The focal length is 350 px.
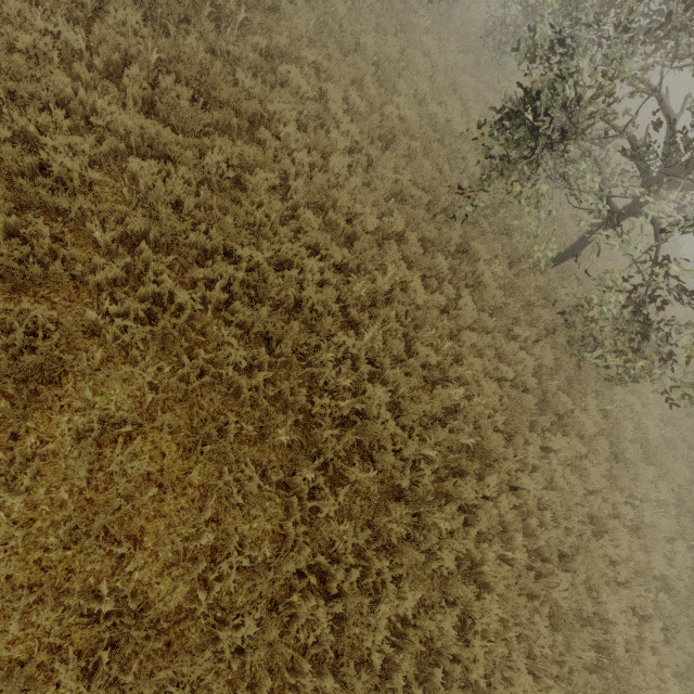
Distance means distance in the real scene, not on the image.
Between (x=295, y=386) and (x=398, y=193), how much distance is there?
6083 mm

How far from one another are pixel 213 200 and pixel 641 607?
12.2 metres

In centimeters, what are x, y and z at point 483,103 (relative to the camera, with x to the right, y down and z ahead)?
(535, -957, 1364)

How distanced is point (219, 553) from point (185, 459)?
1209mm

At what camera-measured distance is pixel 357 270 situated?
22.2 feet

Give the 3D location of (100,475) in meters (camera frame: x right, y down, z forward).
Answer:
(-2.52, 1.31, 3.54)

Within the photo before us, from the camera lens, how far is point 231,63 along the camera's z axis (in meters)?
7.61

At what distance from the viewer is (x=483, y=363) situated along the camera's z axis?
7.77 meters

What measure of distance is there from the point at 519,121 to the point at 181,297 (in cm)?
629

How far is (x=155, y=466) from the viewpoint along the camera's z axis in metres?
4.22

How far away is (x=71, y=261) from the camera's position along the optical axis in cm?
460

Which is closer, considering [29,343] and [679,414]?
[29,343]

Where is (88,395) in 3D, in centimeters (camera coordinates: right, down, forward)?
(-295, 55, 395)

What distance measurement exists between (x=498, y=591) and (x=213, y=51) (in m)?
11.6

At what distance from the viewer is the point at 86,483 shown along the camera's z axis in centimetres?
385

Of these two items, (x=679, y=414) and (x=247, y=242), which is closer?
(x=247, y=242)

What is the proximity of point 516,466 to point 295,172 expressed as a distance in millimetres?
7496

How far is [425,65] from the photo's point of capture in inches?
464

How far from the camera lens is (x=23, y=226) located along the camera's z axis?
448cm

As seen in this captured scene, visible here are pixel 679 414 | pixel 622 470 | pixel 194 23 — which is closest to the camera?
pixel 194 23

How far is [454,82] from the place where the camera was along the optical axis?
42.9 feet

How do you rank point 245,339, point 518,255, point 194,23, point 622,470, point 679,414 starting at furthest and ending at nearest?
point 679,414 > point 518,255 > point 622,470 > point 194,23 > point 245,339

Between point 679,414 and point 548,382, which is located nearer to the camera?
point 548,382
